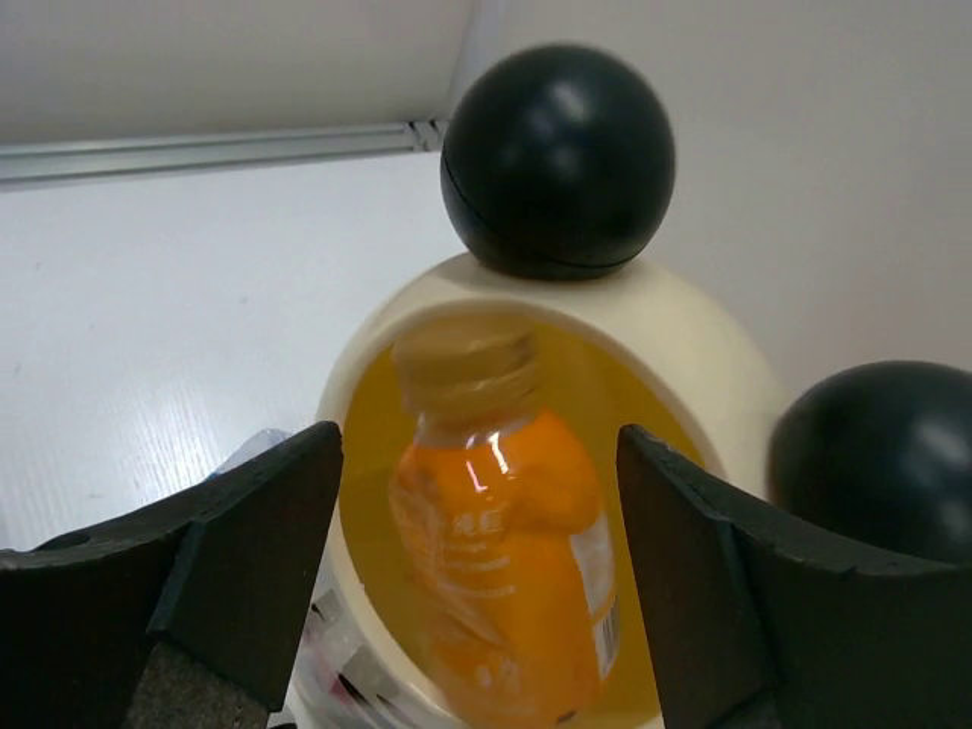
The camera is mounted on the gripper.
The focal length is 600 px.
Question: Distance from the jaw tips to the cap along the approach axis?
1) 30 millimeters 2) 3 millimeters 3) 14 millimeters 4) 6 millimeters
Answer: 1) 30 millimeters

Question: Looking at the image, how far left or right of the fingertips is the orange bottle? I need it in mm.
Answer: right: 5 millimeters

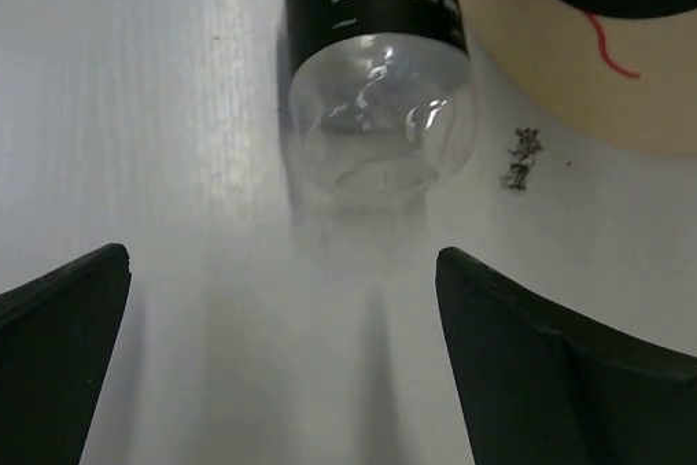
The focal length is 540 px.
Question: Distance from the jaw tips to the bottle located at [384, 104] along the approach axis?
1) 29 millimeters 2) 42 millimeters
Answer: 2) 42 millimeters

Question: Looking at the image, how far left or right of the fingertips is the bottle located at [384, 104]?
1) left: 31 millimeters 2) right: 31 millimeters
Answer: 2) right: 31 millimeters

